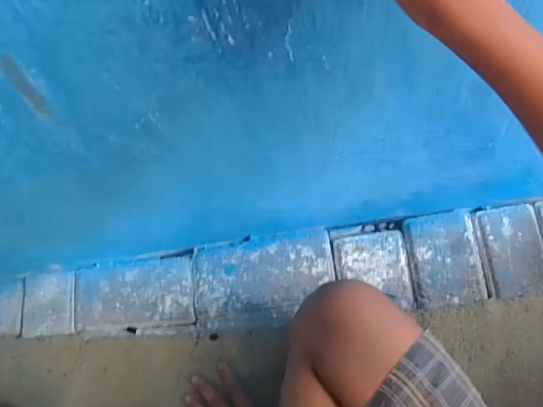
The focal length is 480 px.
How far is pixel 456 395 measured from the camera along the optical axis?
44.5 centimetres

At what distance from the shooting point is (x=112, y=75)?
0.39 m

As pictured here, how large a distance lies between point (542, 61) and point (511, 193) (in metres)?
0.46

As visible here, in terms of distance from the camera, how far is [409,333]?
0.49m

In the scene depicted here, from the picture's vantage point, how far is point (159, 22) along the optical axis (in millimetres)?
341

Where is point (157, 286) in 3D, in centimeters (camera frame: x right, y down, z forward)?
(-17.6, 12.8, 71.4)

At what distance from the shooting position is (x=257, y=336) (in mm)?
650

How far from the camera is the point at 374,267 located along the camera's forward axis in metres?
0.67

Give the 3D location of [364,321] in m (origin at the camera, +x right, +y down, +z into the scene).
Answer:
(0.102, 0.127, 0.498)

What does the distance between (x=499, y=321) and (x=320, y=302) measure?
0.27m

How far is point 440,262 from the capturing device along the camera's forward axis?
2.116 feet

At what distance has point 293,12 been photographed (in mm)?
348

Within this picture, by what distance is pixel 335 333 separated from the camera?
0.50 meters

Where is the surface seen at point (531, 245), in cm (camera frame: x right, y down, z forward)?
(39.0, 5.4, 63.2)
